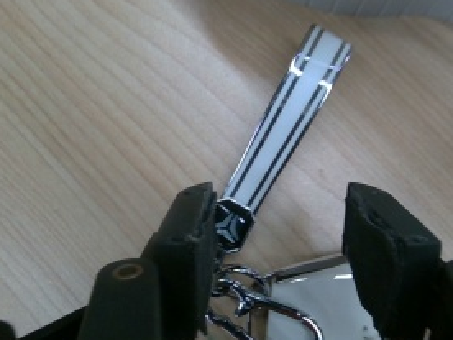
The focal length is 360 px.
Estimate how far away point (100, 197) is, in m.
0.137
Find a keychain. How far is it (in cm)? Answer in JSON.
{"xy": [266, 307], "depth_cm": 12.6}
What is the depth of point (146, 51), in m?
0.144
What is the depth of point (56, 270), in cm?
13.3
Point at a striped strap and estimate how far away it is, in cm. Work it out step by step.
Position in the image: (291, 119)
Opposite edges: (256, 129), (293, 150)
Apparent size = √((293 − 256)² + (150 − 129)²) = 43 px
True size ≈ 1.5 cm
Depth = focal length × true size / apparent size = 360 × 1.5 / 43 = 12.6 cm
